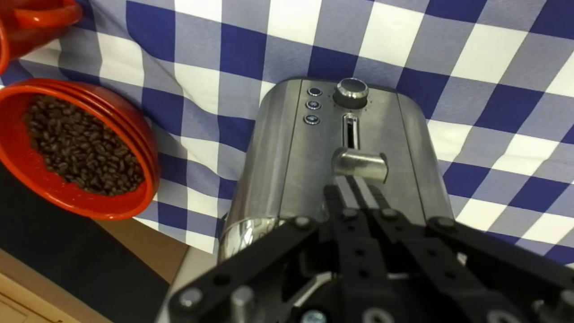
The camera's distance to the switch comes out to 7.1in.
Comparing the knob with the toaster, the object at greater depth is the knob.
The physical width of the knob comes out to 1.0in.
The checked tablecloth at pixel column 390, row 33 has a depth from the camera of 10.7in.
